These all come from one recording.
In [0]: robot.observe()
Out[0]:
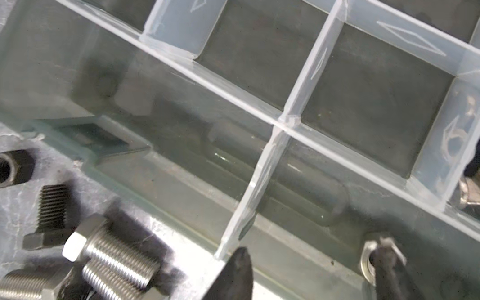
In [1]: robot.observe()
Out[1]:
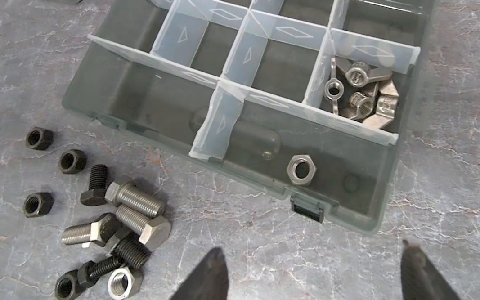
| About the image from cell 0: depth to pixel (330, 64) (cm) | 17 |
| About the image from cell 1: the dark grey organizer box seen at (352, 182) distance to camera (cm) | 25 |
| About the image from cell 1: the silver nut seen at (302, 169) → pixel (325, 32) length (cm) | 11 |
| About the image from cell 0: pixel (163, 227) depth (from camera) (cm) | 22 |
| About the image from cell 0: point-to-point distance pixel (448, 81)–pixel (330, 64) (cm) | 7 |
